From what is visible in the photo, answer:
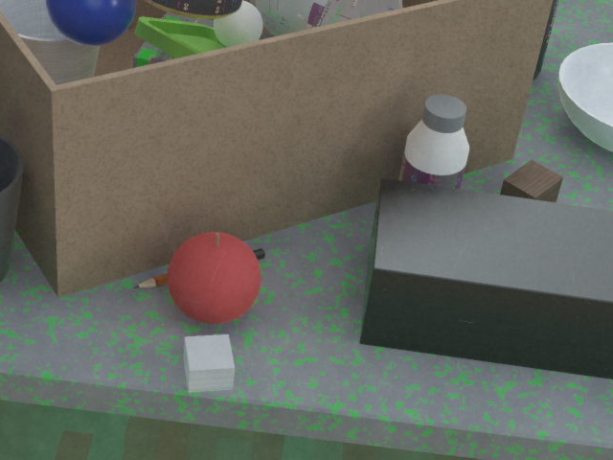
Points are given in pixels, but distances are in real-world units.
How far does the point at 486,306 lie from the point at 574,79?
351 millimetres

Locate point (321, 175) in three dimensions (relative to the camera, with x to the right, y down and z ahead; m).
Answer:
(0.011, -0.040, 0.945)

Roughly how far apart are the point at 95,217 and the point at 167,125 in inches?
3.12

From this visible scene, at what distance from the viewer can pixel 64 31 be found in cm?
94.2

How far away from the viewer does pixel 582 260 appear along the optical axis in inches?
33.71

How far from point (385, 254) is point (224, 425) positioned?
15.5 centimetres

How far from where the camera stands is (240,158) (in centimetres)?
89.0

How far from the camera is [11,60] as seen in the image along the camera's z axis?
0.83 metres

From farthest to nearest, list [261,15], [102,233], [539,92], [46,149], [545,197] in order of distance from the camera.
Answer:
[539,92], [261,15], [545,197], [102,233], [46,149]

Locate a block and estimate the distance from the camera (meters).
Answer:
(209, 363), 0.818 meters

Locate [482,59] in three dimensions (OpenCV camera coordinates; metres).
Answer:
(0.133, -0.128, 0.961)

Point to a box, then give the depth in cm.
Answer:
(513, 282), 83.2 cm

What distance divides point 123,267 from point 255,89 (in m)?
0.16

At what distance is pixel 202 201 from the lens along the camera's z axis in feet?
2.94

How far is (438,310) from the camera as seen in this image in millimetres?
846

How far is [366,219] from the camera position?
0.98 meters

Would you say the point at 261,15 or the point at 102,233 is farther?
the point at 261,15

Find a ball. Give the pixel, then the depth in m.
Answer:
[239,26], 1.013 m

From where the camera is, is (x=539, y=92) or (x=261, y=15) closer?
(x=261, y=15)

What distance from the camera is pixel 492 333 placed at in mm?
854
